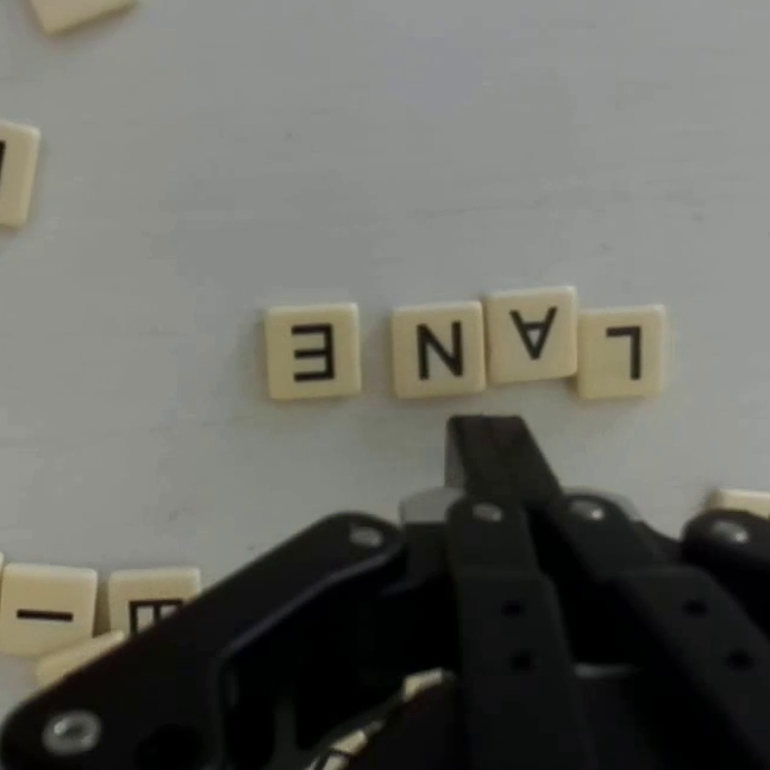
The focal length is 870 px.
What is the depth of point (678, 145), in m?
0.179
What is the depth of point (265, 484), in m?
0.181
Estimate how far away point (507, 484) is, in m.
0.138
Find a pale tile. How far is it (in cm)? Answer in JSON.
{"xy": [47, 619], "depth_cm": 17.8}
